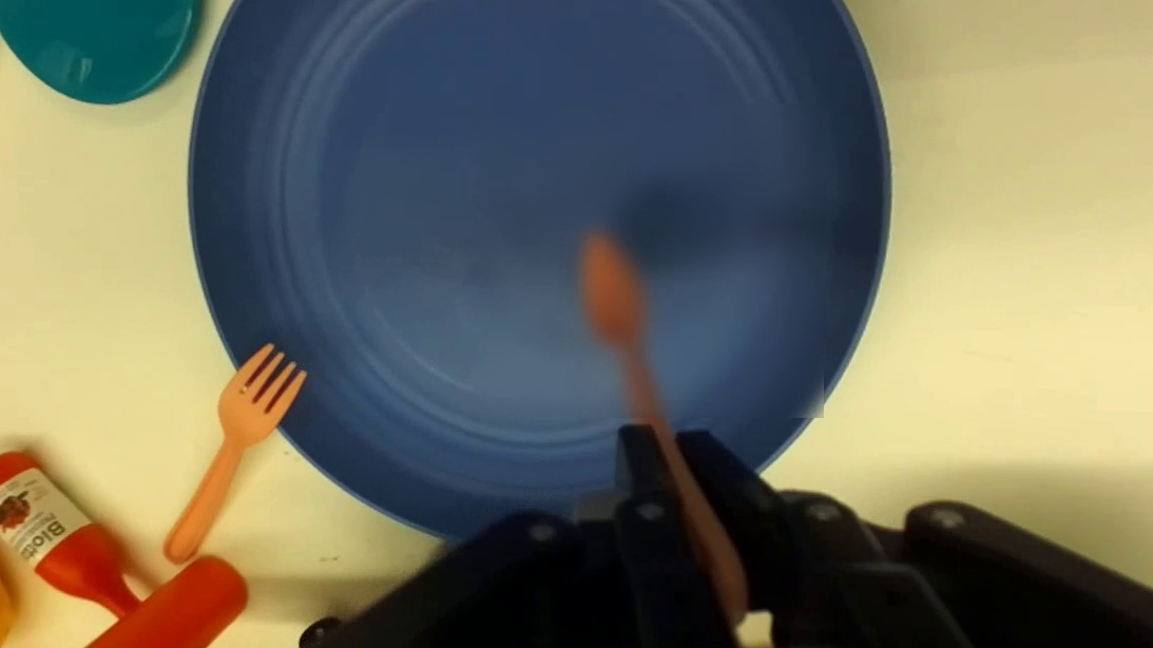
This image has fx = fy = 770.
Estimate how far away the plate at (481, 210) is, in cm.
28.0
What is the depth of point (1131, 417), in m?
0.276
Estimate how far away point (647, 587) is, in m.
0.100
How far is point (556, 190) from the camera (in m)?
0.293
